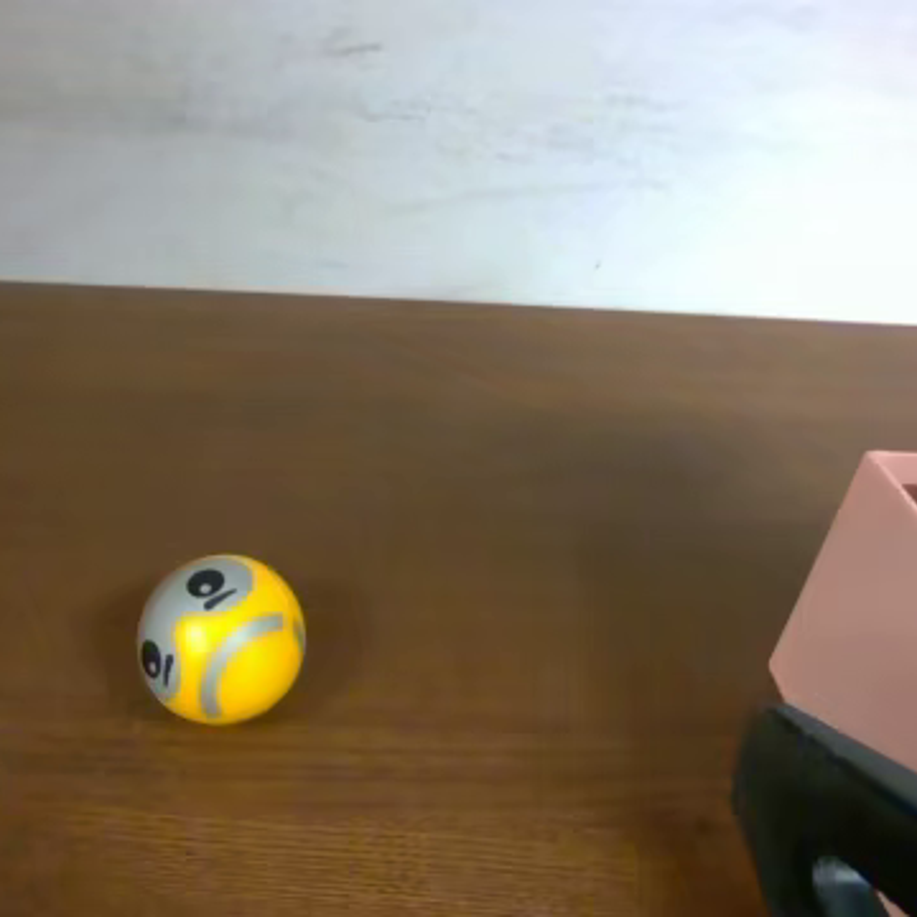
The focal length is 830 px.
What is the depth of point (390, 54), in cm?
53.2
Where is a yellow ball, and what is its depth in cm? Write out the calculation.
Pixel: (222, 622)
Edges: (221, 556), (221, 724)
Size in pixels = 724 - 556 = 168 px
Physical size ≈ 5.7 cm
Distance = focal length * physical size / size in pixels = 830 * 5.7 / 168 = 28.2 cm
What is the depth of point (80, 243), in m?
0.61
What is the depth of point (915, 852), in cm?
6.7
